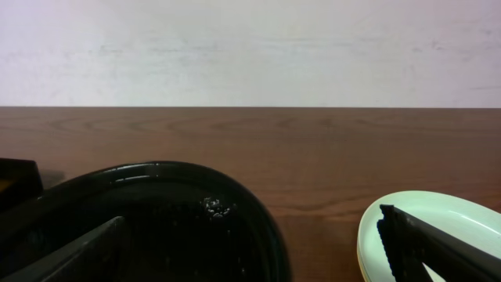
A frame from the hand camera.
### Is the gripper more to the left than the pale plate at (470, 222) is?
Yes.

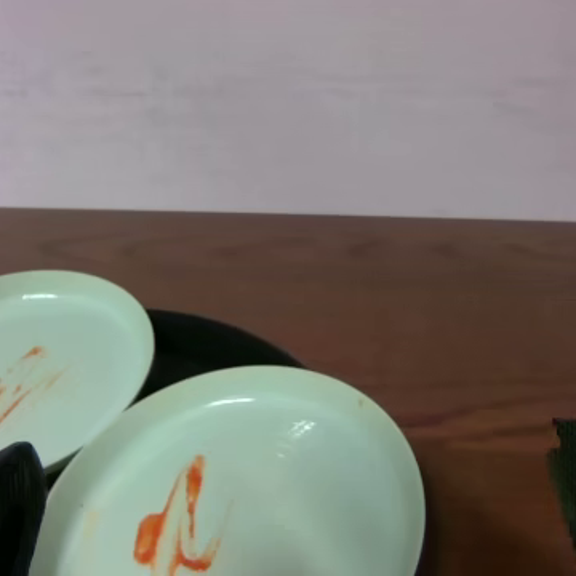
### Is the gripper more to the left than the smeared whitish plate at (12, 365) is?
No.

